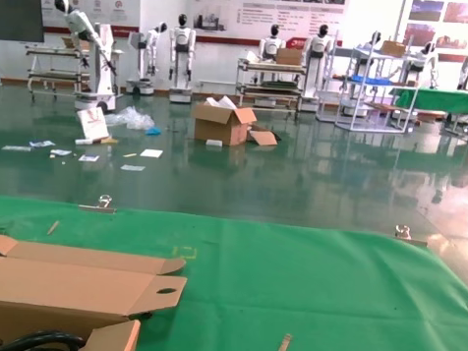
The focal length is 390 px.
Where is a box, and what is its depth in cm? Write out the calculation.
Location: (220, 124)
Edge pixels: (195, 122), (246, 127)
Apparent size = sqrt((246 - 195)^2 + (127 - 122)^2) = 51 px
Real size ≈ 55.9 cm
Depth = focal length * real size / apparent size = 390 * 55.9 / 51 = 427.5 cm
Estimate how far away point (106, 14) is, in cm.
537.6
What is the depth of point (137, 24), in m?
5.393
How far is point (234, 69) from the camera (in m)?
5.610
